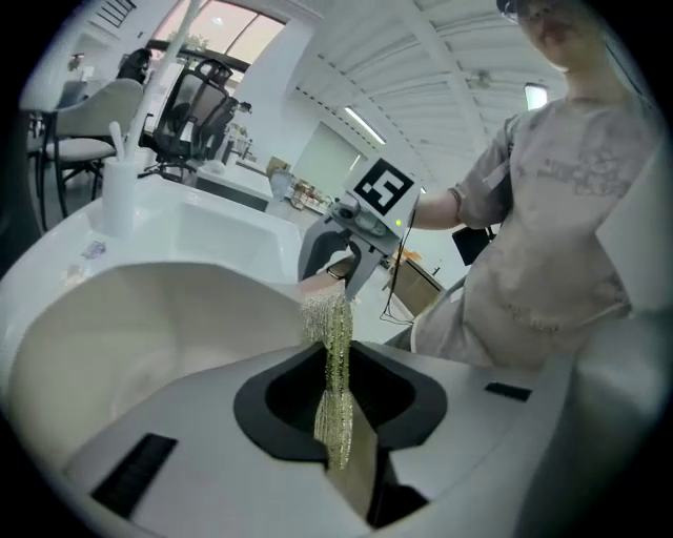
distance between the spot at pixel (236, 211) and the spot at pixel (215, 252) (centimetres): 13.1
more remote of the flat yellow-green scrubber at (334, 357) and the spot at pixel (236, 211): spot at pixel (236, 211)
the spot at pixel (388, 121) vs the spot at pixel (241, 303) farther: spot at pixel (388, 121)
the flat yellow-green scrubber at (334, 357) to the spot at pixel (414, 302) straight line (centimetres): 245.1
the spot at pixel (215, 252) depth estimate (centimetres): 38.6
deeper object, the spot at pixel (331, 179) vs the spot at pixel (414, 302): spot at pixel (331, 179)
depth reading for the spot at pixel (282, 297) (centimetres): 17.5
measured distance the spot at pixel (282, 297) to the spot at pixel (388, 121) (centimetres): 419.5
